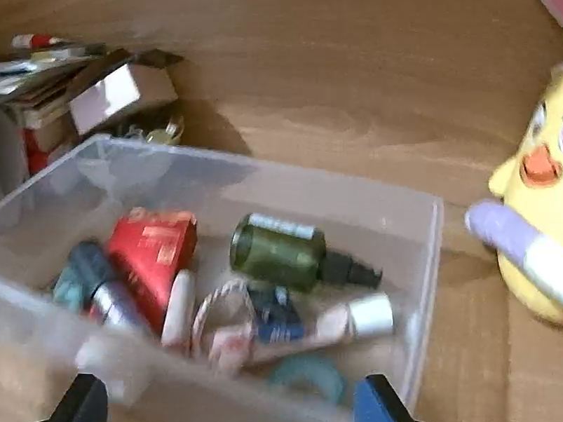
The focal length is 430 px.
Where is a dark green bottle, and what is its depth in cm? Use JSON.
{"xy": [284, 253], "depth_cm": 25.9}
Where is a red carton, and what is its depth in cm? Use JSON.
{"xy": [151, 247], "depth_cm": 28.8}
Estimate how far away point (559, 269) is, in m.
0.176
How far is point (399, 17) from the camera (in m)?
0.273
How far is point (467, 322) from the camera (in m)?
0.252
